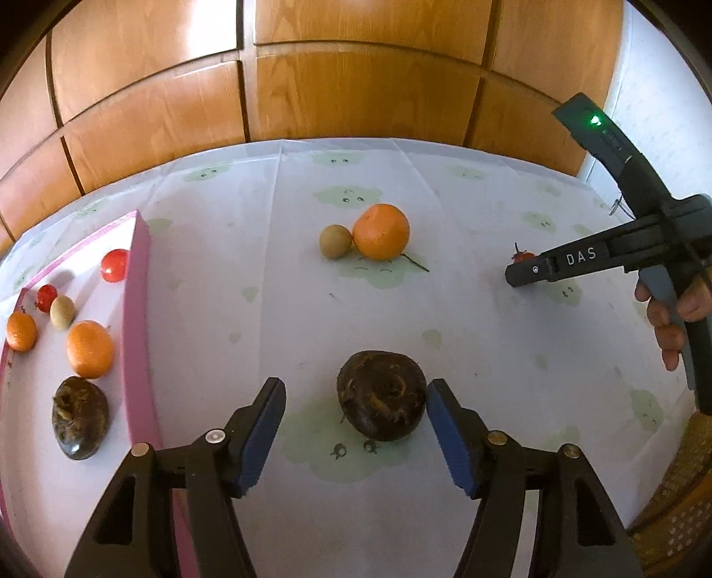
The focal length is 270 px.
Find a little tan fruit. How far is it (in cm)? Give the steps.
Position in the image: (336, 241)
Edges: (335, 224), (335, 259)
Span in the image = 259 - 224 = 35 px
Physical span ≈ 2.5 cm
Depth = focal length × physical span / span in the image = 270 × 2.5 / 35 = 19.3 cm
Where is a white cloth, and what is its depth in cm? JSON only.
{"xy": [445, 320], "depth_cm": 16.9}
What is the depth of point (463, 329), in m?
0.165
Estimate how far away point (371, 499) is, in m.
0.102
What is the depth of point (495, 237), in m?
0.232
